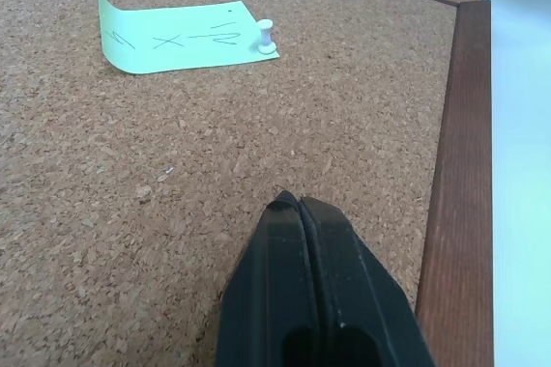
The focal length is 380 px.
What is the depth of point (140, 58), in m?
0.15
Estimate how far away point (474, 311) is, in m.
0.09
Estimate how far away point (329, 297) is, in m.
0.06
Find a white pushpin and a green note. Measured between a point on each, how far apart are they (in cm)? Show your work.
White pushpin: at (267, 38), depth: about 15.6 cm
Green note: at (175, 34), depth: about 16.2 cm
Gap across the image: about 3.9 cm
Depth gap = 16.2 - 15.6 = 0.6 cm
Straight-line distance = sqrt(gap across the image^2 + depth gap^2) = sqrt(3.9^2 + 0.6^2) = 3.9 cm
